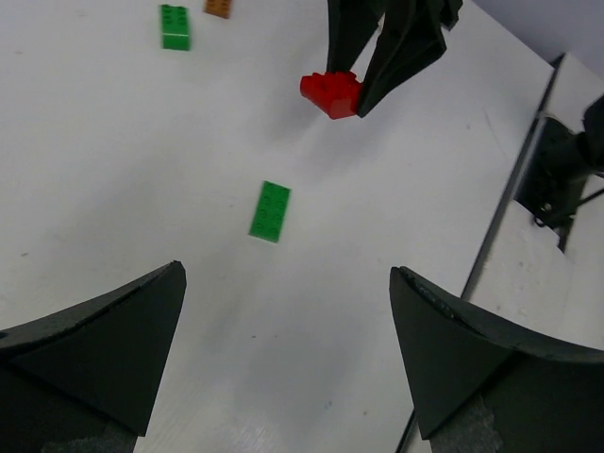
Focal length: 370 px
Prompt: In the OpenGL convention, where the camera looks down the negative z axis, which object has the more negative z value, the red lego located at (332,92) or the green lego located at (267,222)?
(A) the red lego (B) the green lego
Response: (B)

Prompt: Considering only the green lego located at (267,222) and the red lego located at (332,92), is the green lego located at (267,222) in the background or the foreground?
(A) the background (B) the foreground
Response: (A)

